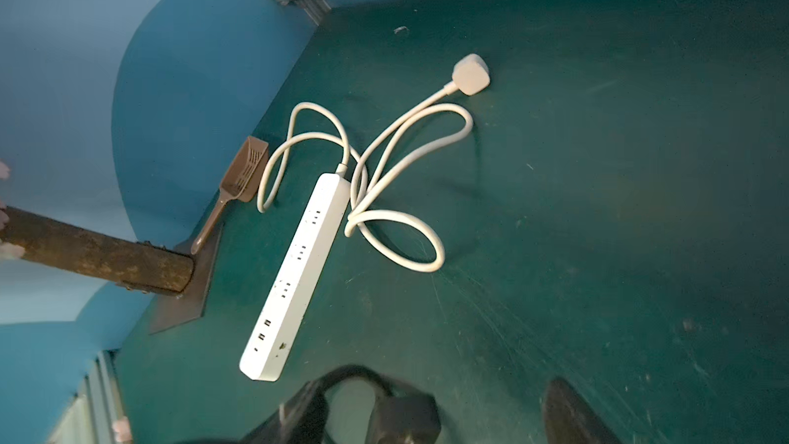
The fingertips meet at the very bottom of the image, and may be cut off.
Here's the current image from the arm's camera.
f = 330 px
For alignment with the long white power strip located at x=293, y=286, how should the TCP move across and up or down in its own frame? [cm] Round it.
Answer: left: 15 cm, then down: 14 cm
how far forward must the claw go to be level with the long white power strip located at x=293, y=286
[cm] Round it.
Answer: 24 cm
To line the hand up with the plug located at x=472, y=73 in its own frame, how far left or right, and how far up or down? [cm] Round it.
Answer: right: 4 cm, then up: 6 cm
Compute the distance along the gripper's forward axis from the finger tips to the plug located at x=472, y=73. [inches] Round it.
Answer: 13 in
